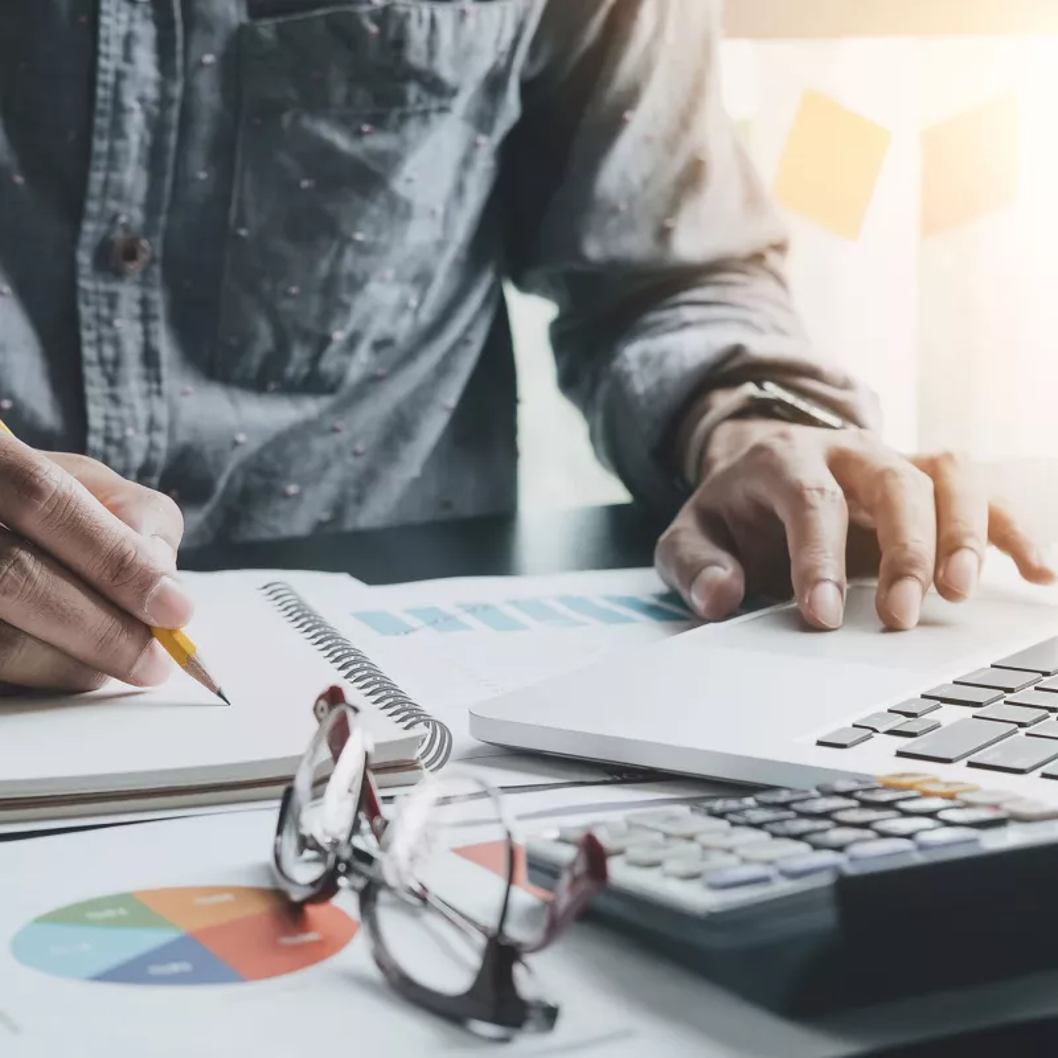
In camera coordinates, the yellow sticky note near (831, 165) has a depth of 1.25 m.
To grasp the yellow sticky note near (831, 165), the gripper must open about 0.08 m.
